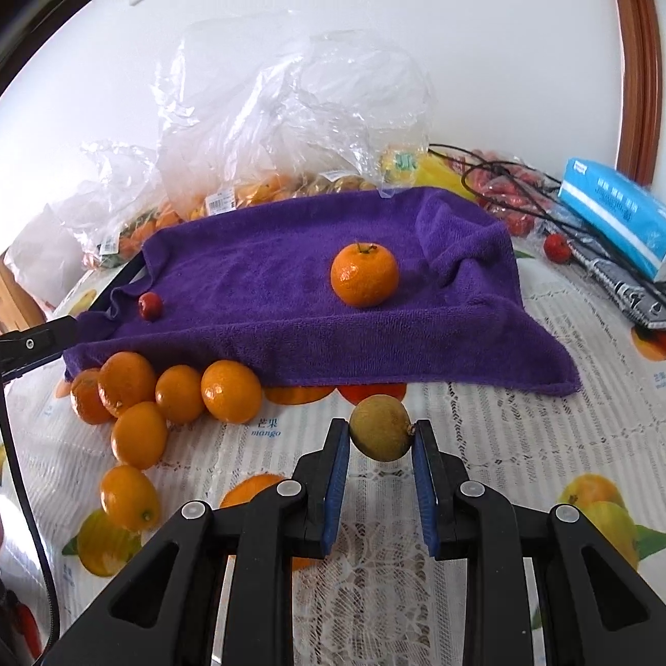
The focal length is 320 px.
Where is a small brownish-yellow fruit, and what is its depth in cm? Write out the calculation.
Location: (381, 429)
Endpoints: (365, 398), (396, 459)
Size in pixels = sqrt((396 - 365)^2 + (459 - 398)^2) = 68 px
Physical size: about 2.5 cm
Depth = focal length * physical size / size in pixels = 320 * 2.5 / 68 = 11.8 cm
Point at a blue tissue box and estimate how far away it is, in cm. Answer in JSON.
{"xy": [589, 192], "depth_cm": 24.7}
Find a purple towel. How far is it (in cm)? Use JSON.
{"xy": [242, 281], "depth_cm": 24.9}
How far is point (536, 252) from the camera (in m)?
0.264
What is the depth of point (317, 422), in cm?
15.7
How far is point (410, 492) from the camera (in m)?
0.128
